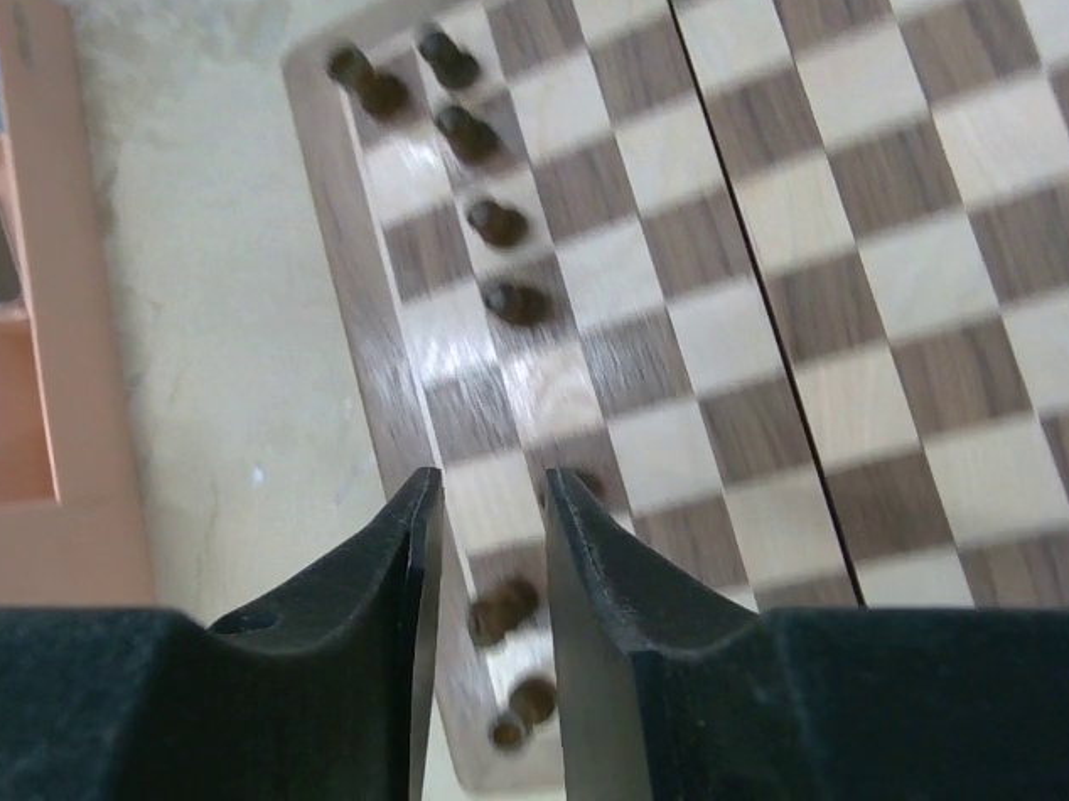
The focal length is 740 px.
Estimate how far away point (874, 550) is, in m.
0.213
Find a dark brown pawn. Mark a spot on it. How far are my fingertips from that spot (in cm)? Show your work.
Where the fingertips would meet: at (493, 483), depth: about 15.0 cm
Dark brown pawn: at (380, 91), depth: about 25.6 cm
Ahead = object depth - fingertip depth = 25.6 - 15.0 = 10.6 cm
Right of the fingertips: about -4.1 cm
Down from the fingertips: about -12.6 cm
Straight-line distance = sqrt(ahead^2 + right^2 + down^2) = sqrt(10.6^2 + (-4.1)^2 + (-12.6)^2) = 17.0 cm
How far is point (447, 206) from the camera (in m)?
0.261
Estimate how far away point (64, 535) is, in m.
0.294
